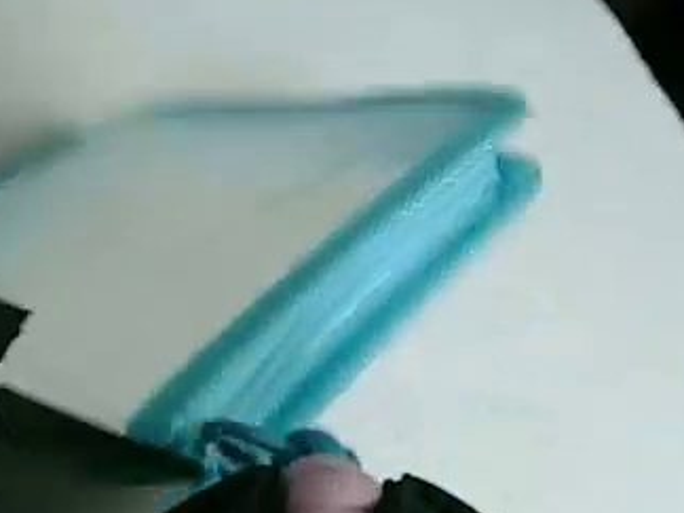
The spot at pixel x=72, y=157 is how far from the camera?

about 40.1 centimeters

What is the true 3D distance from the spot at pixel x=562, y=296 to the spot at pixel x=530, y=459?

about 8.8 centimeters

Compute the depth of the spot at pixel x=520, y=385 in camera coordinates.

about 42.3 centimeters

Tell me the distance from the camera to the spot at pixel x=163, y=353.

about 37.1 centimeters

